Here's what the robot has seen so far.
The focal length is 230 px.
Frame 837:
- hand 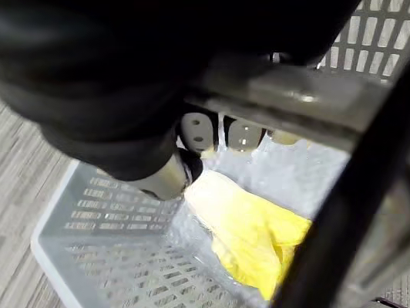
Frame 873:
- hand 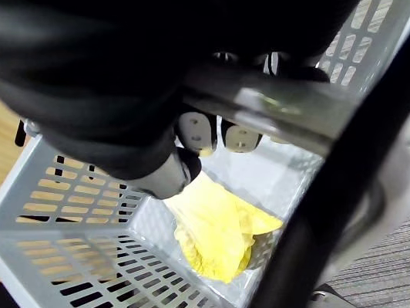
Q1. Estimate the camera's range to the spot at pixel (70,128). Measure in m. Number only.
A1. 0.06

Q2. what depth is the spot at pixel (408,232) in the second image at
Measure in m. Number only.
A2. 0.61

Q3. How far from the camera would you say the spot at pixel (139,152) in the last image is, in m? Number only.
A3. 0.08

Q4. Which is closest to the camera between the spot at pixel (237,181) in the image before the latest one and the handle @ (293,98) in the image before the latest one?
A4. handle @ (293,98) in the image before the latest one

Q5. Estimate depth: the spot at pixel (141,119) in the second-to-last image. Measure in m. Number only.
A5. 0.07

